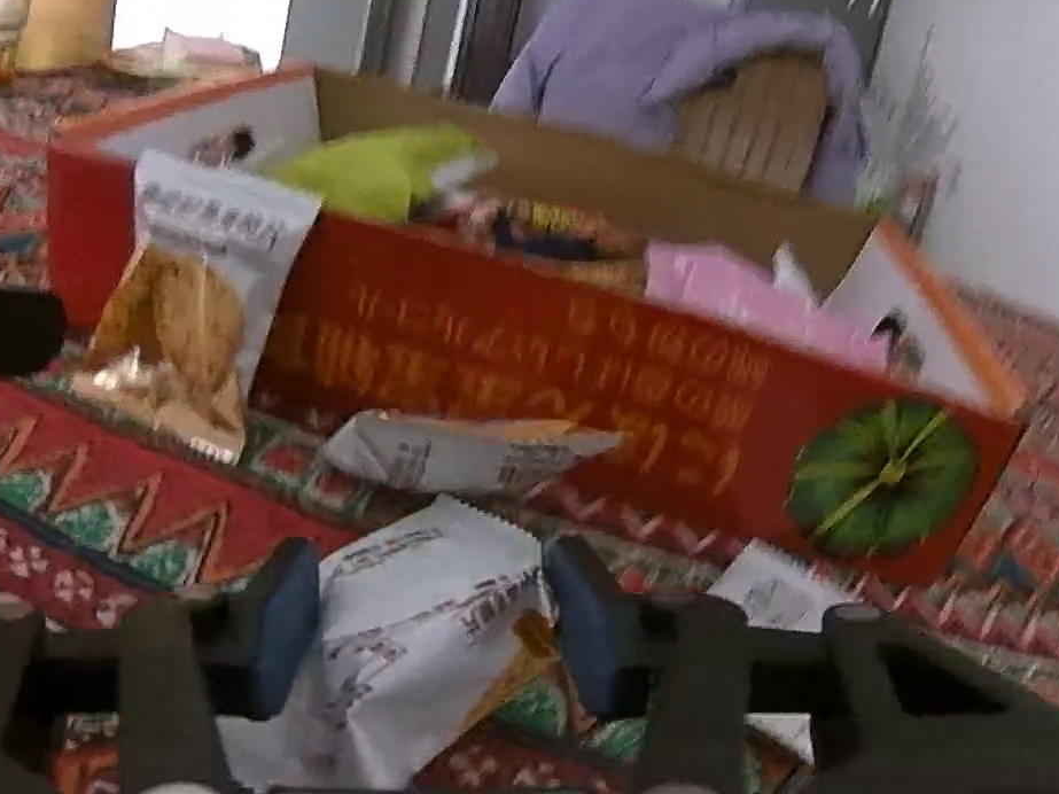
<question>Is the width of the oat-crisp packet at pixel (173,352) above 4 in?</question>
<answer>Nope</answer>
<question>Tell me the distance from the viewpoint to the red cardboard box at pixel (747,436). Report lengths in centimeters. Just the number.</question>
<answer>23.5</answer>
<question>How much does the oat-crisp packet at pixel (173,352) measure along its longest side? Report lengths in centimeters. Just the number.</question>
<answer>8.0</answer>
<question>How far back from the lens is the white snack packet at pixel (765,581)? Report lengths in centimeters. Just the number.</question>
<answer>22.9</answer>
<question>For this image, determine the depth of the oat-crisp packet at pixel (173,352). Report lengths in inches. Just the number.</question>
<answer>9.6</answer>
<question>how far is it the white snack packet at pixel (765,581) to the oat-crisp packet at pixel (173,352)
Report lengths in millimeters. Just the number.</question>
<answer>186</answer>
